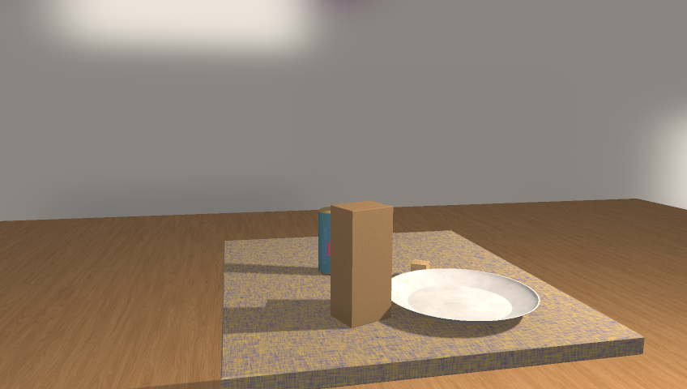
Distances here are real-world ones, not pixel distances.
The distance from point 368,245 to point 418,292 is 207 mm.
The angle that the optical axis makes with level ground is 9°.
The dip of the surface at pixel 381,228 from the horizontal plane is 90°.
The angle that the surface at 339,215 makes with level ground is 90°.
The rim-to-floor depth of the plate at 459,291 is 20 mm.
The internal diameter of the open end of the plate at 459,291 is 258 mm.
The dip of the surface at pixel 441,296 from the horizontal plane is 0°.
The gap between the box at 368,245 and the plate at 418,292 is 6 mm.
